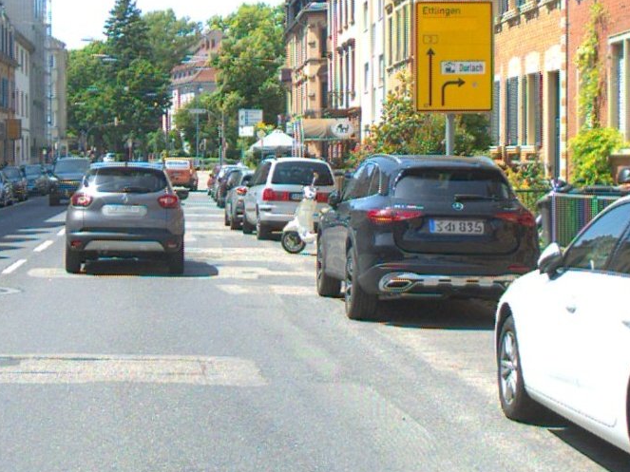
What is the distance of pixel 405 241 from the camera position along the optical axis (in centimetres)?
1524

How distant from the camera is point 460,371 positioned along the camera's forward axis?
39.7ft

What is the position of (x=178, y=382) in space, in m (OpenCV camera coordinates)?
(-1.00, 1.02, 11.23)

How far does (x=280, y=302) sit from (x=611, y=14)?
1368cm

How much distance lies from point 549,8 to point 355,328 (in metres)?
21.1

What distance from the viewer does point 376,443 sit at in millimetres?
8865

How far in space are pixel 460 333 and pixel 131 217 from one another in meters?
7.75

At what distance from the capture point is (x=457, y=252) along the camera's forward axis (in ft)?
50.4

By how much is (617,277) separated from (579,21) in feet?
81.5

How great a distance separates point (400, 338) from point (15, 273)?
9.45 meters

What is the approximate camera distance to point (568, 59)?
33278mm

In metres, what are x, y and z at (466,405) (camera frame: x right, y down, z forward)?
(1.00, 1.07, 10.50)

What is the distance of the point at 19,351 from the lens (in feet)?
42.8

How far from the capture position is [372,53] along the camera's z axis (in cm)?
6967

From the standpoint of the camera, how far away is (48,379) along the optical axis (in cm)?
1121

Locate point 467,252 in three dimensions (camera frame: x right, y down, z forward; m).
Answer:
(1.49, 0.15, 15.34)

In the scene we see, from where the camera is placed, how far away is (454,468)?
826cm
